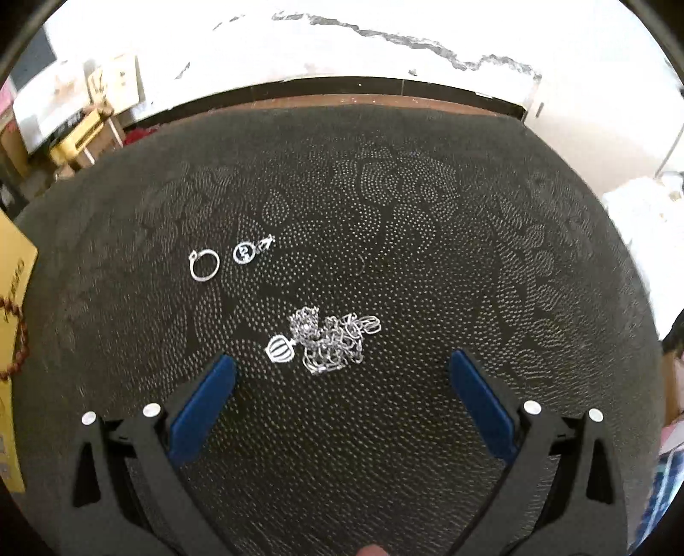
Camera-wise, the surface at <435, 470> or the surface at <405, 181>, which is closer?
The surface at <435, 470>.
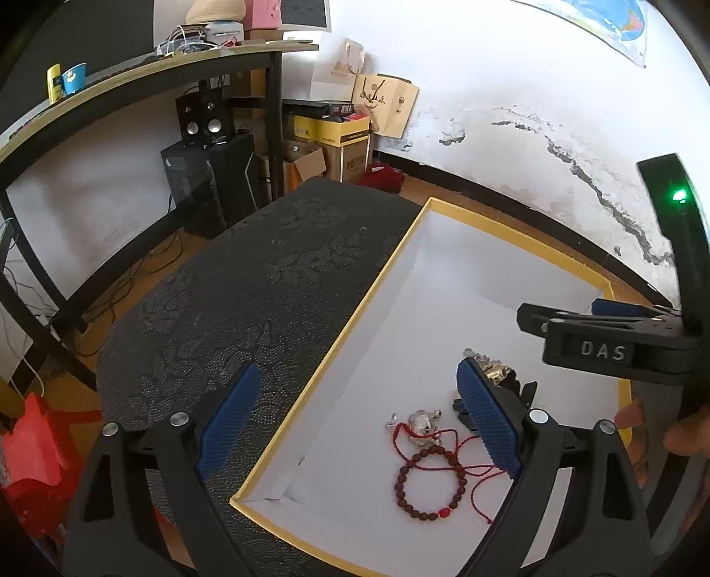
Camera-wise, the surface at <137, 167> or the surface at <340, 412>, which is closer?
The surface at <340, 412>.
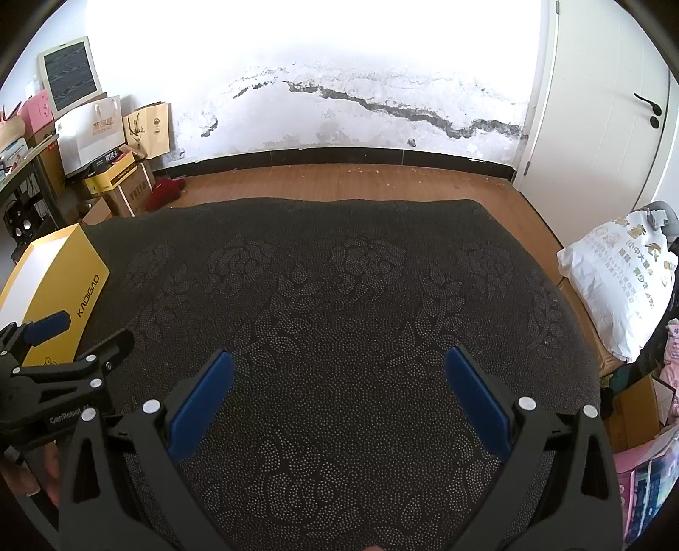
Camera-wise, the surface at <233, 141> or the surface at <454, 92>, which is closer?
The surface at <454, 92>.
